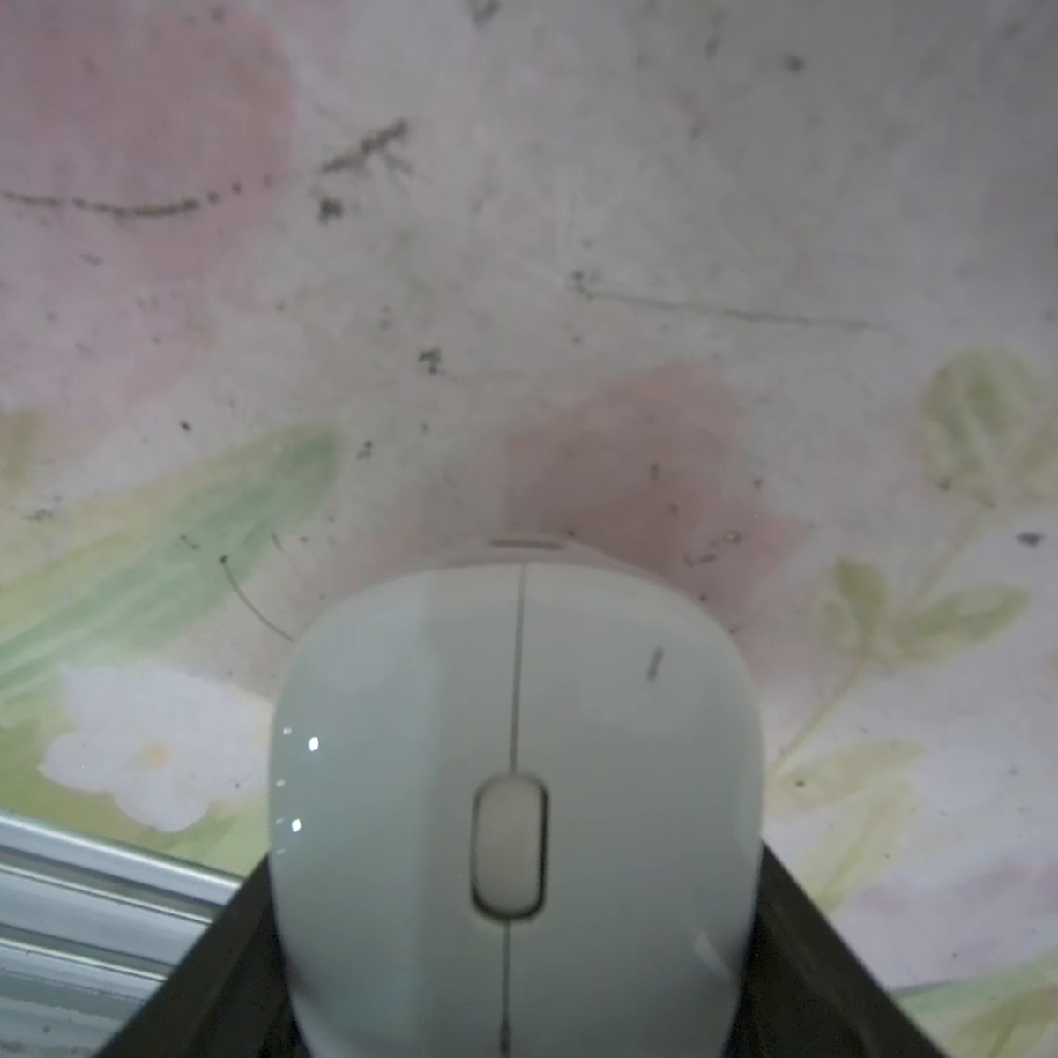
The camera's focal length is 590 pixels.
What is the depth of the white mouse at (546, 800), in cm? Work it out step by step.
Real size ≈ 5.4 cm
Edge pixels: (270, 800), (760, 800)
Size in the image = 760 − 270 = 490 px
Distance from the camera = focal length × real size ÷ size in the image = 590 × 5.4 ÷ 490 = 6.5 cm
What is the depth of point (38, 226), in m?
0.07
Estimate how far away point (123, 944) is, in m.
0.14
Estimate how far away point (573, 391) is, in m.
0.08
